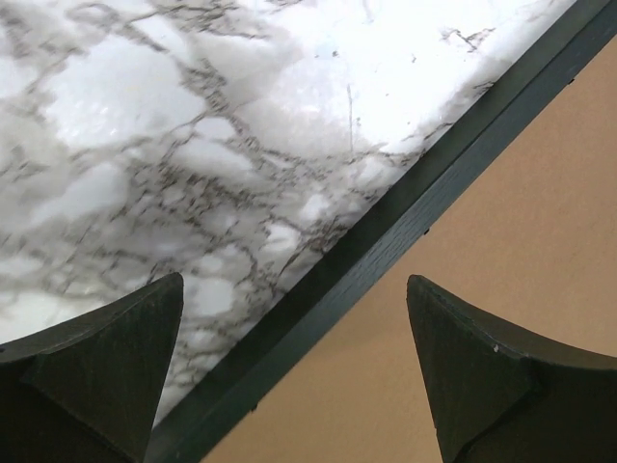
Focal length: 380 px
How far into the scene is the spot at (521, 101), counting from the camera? ~19.1 cm
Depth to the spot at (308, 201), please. ~19.4 cm
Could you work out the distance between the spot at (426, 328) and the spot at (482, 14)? ~17.5 cm
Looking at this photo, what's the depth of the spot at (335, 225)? ~20.3 cm
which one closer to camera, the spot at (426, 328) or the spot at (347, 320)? the spot at (426, 328)
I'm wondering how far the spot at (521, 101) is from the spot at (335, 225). ~11.4 cm
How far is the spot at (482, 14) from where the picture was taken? ~19.9 cm
